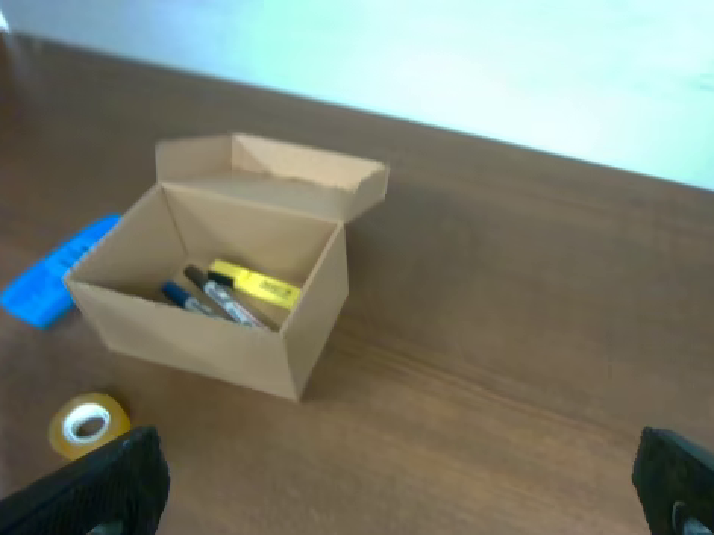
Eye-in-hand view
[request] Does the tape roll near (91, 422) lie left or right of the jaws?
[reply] Left.
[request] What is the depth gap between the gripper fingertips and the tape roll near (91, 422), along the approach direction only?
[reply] 24.6 centimetres.
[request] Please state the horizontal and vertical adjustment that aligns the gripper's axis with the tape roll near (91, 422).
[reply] 26.5 centimetres left / 21.5 centimetres down.
